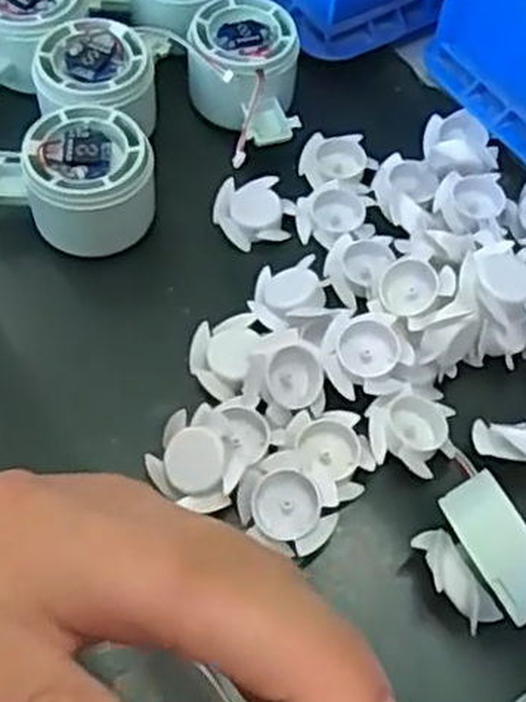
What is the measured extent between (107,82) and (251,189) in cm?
8.9

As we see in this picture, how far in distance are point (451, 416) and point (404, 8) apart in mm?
260

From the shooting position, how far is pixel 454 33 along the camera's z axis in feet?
1.482

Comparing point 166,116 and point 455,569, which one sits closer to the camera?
point 455,569

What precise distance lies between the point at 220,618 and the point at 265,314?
276 mm

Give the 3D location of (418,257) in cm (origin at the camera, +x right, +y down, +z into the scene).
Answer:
(7.3, -4.4, 39.5)

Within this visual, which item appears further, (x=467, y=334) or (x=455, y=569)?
(x=467, y=334)

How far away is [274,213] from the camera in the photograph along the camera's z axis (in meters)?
0.433

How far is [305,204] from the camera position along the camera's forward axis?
1.431ft

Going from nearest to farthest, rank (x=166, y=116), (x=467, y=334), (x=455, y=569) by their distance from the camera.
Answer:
(x=455, y=569)
(x=467, y=334)
(x=166, y=116)

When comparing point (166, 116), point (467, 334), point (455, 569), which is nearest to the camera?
point (455, 569)

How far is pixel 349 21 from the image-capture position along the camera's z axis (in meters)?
0.477

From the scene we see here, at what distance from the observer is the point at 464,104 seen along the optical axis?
0.460 m

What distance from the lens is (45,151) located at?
1.297ft

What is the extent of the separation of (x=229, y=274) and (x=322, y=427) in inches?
3.70

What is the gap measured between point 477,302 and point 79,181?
188 mm

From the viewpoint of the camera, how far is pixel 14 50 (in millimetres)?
444

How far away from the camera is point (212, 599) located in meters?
0.132

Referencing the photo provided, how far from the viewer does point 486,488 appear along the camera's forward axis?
338 mm

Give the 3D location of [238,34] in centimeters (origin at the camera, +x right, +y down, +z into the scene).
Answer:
(-1.3, -16.8, 44.2)

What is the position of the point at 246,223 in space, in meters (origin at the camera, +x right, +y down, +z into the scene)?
(-0.008, -0.065, 0.431)
